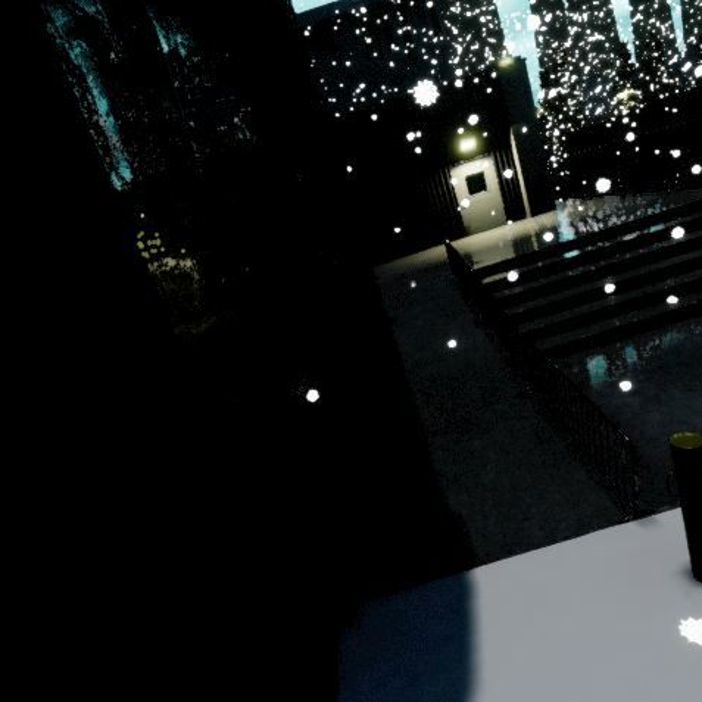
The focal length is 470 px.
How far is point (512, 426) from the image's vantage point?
580 centimetres

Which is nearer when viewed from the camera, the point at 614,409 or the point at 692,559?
the point at 692,559

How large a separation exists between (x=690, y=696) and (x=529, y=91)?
16436mm

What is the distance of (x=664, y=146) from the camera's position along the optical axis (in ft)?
63.0

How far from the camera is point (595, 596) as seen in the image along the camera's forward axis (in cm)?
367

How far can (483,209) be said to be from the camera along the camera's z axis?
16035 millimetres

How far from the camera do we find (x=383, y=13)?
28138 mm

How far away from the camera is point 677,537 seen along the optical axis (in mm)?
3861

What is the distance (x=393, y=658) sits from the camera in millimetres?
3811

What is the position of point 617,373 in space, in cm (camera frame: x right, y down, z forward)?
(407, 31, 689)

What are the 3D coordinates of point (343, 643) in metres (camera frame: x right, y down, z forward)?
(-0.03, 2.42, 4.11)

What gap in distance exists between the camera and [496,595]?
3996mm

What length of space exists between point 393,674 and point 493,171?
611 inches

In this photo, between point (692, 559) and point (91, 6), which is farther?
point (692, 559)

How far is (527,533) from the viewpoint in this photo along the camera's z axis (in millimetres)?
4556

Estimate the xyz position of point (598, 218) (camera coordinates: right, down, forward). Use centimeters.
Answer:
(634, -340, 1136)

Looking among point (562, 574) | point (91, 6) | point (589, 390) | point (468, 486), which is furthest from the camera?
point (589, 390)

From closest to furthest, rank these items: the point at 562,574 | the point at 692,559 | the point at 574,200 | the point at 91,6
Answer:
the point at 91,6 < the point at 692,559 < the point at 562,574 < the point at 574,200

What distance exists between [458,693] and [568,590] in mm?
1173

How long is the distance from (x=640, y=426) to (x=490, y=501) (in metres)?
2.19

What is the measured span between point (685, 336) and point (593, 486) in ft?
13.8

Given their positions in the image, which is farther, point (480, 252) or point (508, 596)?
point (480, 252)

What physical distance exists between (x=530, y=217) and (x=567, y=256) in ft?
23.0
